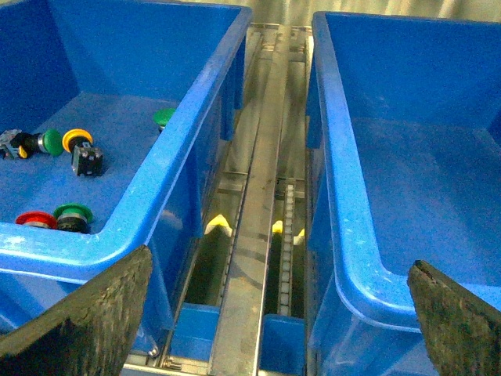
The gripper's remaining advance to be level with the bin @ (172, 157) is 0.10 m.
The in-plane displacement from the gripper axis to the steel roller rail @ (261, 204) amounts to 0.01 m to the right and 0.13 m down.
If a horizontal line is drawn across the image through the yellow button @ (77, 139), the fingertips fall below it.
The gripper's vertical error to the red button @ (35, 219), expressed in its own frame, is 0.12 m down.
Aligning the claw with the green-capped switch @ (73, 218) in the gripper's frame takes 0.20 m to the left and 0.12 m down.
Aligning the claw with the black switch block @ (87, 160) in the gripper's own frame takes 0.22 m to the left and 0.09 m down.
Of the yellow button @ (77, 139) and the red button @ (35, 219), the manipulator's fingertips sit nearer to the red button.
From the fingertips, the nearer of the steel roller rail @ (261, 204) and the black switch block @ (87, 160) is the steel roller rail.
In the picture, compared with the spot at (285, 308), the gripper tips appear higher.
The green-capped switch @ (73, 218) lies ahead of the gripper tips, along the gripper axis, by 0.20 m.
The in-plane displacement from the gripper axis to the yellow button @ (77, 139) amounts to 0.25 m to the left and 0.08 m down.
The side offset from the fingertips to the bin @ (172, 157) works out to 0.06 m to the left.
